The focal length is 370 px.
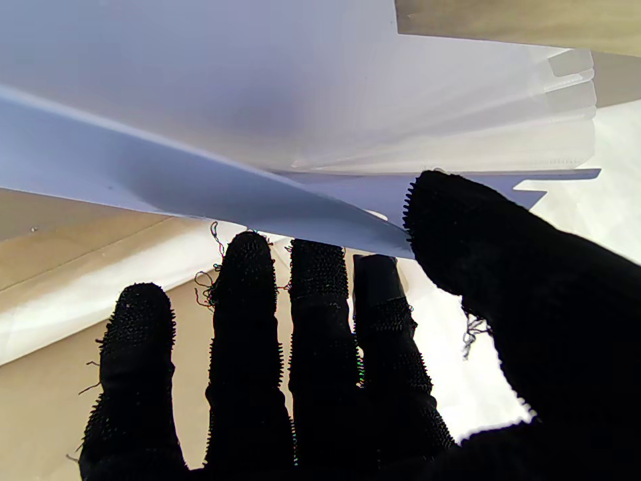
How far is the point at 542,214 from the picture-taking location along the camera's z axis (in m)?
0.50

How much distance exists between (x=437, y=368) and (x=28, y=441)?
16.21 inches

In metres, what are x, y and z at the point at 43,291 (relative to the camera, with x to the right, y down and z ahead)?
(-0.297, 0.055, 0.395)

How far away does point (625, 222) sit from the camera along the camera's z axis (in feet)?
1.69

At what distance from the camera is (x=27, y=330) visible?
38.4 cm

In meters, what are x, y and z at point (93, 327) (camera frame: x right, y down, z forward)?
(-0.242, 0.093, 0.394)

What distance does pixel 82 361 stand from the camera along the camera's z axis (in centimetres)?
38.0

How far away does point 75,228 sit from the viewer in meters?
0.40

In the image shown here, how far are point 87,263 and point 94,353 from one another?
0.10 m

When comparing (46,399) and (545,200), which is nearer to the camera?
(46,399)

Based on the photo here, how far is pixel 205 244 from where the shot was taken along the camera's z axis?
0.41 metres

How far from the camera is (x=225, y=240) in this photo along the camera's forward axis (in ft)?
1.37

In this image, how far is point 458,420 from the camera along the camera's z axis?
37.1 centimetres

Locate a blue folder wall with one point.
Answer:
(174, 133)

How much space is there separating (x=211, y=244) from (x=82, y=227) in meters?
0.14

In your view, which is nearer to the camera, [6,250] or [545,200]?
[6,250]

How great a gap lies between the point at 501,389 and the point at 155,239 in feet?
1.38
